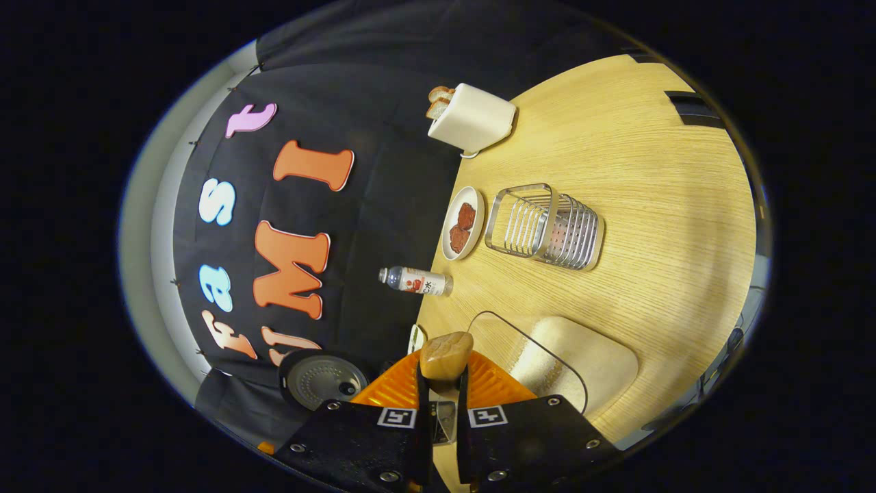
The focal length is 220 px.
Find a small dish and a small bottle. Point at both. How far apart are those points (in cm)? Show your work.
Small dish: pixel (469, 197), depth ≈ 56.5 cm
Small bottle: pixel (408, 279), depth ≈ 51.7 cm
Difference in the image plane ≈ 28.5 cm
Depth difference = 56.5 - 51.7 = 4.8 cm
Total distance = √(difference in the image plane² + depth difference²) = √(28.5² + 4.8²) = 28.9 cm
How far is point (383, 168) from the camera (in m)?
0.683
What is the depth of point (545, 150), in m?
0.308
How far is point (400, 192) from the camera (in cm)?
72.2
